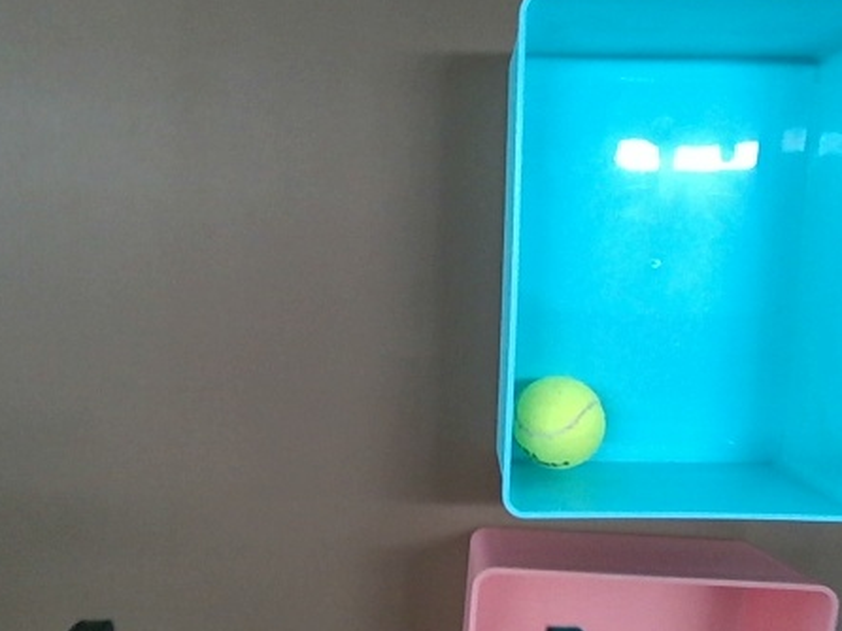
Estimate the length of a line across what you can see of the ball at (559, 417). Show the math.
Actual size ≈ 6.4 cm
Edges: (559, 376), (559, 467)
Size in the image = 467 - 376 = 91 px
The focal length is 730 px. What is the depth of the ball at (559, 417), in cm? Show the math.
Distance = focal length · actual size / size in the image = 730 · 6.4 / 91 = 51.3 cm
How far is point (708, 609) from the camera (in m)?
0.577
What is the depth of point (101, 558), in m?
0.582
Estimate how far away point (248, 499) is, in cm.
57.2
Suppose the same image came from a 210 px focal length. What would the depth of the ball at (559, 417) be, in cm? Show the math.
Distance = focal length · actual size / size in the image = 210 · 6.4 / 91 = 14.8 cm
